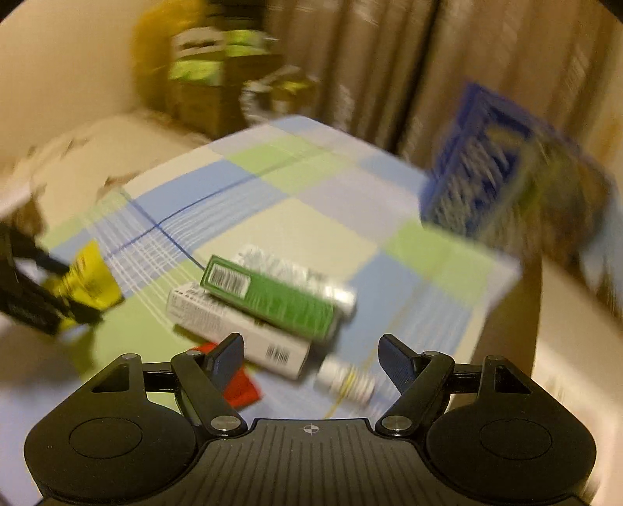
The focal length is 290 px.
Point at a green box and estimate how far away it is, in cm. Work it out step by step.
Position in the image: (303, 315)
Opposite edges: (262, 319), (278, 281)
Size in the image = sqrt((278 - 262)**2 + (319 - 281)**2) = 41 px
Actual size ~ 3.2 cm
Depth = focal length * actual size / size in the image = 290 * 3.2 / 41 = 22.6 cm
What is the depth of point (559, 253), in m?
0.356
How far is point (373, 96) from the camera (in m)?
1.284
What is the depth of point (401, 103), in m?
1.229
